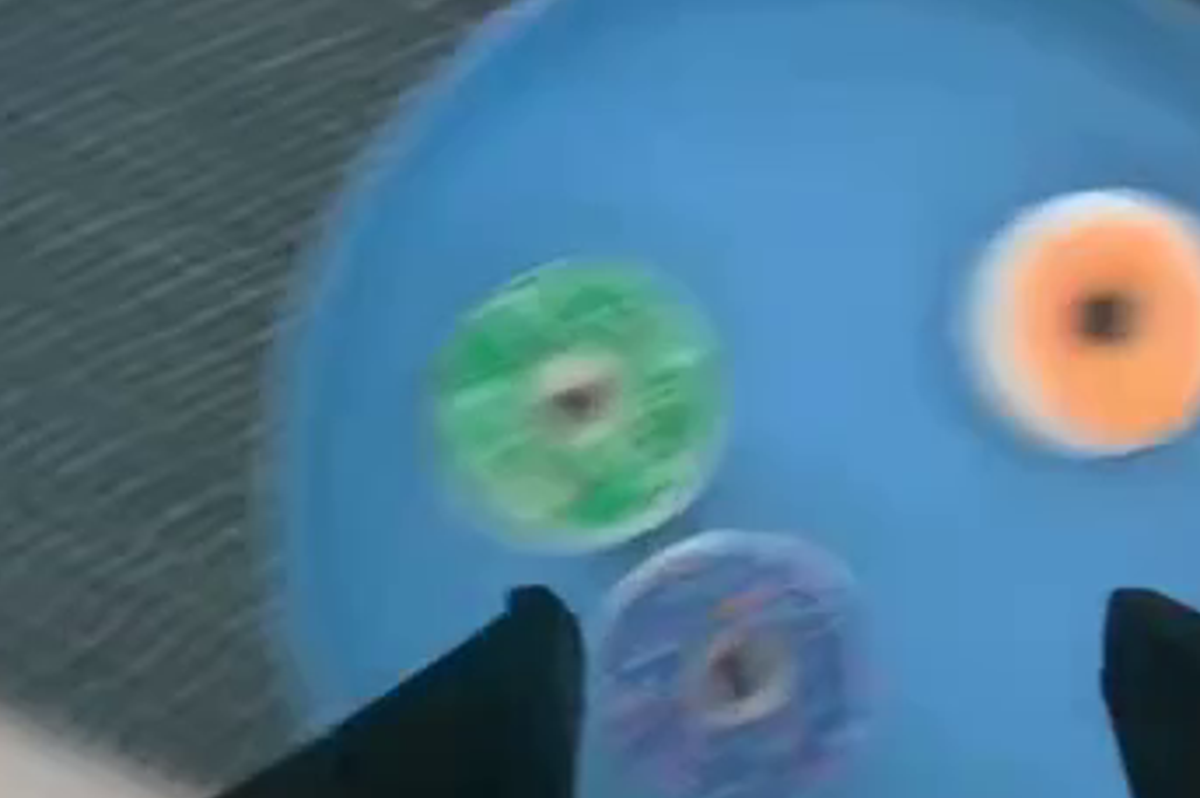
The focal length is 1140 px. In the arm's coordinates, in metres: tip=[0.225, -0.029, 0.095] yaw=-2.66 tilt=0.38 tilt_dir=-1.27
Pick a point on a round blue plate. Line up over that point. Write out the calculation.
Round blue plate: pixel (1054, 719)
Spot straight below the gripper: (764, 556)
Offset right in the picture ≈ 0.056 m
Offset up in the picture ≈ -0.031 m
Picture right, in the arm's axes = (cos(yaw), sin(yaw)) = (cos(-2.66), sin(-2.66)) = (-0.886, -0.463)
Picture up, in the arm's axes = (-sin(yaw), cos(yaw)) = (0.463, -0.886)
Move = offset right · picture right + offset up · picture up = 0.056 · (-0.886, -0.463) + (-0.031) · (0.463, -0.886) = (-0.064, 0.002) m
Target = tip + move = (0.225, -0.029) + (-0.064, 0.002) = (0.161, -0.027) m
Distance to move = √((-0.064)² + 0.002²) = 0.064 m
Lined up before moving (within 0.02 m)? 0.064 ≥ 0.02, so no
